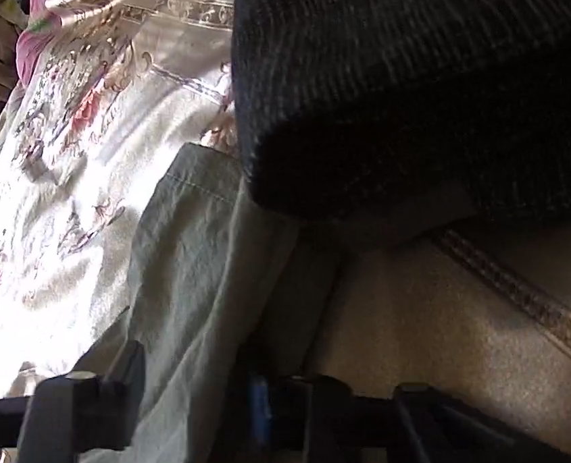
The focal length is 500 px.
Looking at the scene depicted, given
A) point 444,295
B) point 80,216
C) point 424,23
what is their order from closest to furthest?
point 424,23 < point 444,295 < point 80,216

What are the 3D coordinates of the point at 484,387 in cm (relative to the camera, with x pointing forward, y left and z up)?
(10.6, -4.7, -3.5)

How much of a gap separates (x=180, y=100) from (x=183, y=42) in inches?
2.32

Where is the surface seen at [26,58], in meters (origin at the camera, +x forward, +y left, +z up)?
(0.680, 0.397, 0.278)

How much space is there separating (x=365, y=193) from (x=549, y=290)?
0.049m

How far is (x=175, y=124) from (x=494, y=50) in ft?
0.755

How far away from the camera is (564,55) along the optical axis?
0.266ft

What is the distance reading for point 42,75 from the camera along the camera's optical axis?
0.598 meters

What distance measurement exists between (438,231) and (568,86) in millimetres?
56

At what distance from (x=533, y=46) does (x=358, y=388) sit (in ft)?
0.306

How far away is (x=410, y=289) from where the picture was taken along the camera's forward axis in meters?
0.132

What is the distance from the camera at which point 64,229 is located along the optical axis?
0.384 meters

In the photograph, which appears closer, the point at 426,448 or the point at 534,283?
the point at 426,448

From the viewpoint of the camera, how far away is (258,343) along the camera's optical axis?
0.132 m

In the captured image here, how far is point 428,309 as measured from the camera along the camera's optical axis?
4.94 inches

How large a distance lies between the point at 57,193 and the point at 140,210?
19.7cm

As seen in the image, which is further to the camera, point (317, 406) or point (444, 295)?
point (444, 295)

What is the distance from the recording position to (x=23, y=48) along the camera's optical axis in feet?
2.339

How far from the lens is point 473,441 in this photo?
76 mm

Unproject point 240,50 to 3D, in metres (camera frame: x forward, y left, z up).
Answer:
(0.146, 0.012, 0.055)

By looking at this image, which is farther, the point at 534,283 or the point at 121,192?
the point at 121,192

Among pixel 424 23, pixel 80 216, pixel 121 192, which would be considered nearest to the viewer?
pixel 424 23

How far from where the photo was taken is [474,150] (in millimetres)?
104
